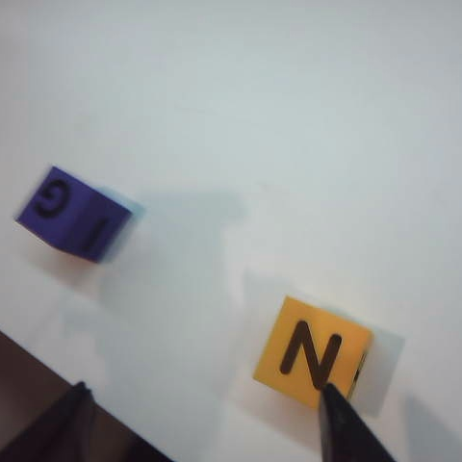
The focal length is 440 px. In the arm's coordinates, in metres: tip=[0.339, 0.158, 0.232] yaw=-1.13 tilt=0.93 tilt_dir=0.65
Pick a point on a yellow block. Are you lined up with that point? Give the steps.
Yellow block: pixel (313, 352)
Going straight down, the gripper lands at: (311, 396)
Gap right in the image ≈ 0.002 m
Gap up in the image ≈ 0.022 m
Image right, in the arm's axes = (cos(yaw), sin(yaw)) = (cos(-1.13), sin(-1.13)) = (0.427, -0.904)
Image up, in the arm's axes = (-sin(yaw), cos(yaw)) = (0.904, 0.427)
Move = gap right × image right + gap up × image up = 0.002 × (0.427, -0.904) + 0.022 × (0.904, 0.427) = (0.021, 0.008) m
Target = tip + move = (0.339, 0.158) + (0.021, 0.008) = (0.360, 0.166) m
Distance to move = √(0.021² + 0.008²) = 0.022 m
Lined up (within 0.02 m)? 0.022 ≥ 0.02, so no
